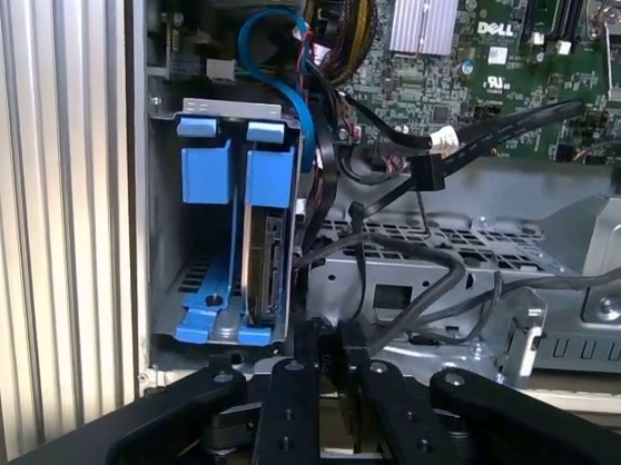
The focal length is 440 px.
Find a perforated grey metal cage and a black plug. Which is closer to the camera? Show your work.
Perforated grey metal cage: pixel (459, 255), depth ≈ 29.7 cm
Black plug: pixel (430, 171), depth ≈ 16.3 cm
Depths: 16.3 < 29.7
Closer to the camera: black plug
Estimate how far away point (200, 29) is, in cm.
22.5
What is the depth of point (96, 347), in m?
0.403
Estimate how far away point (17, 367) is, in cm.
40.5
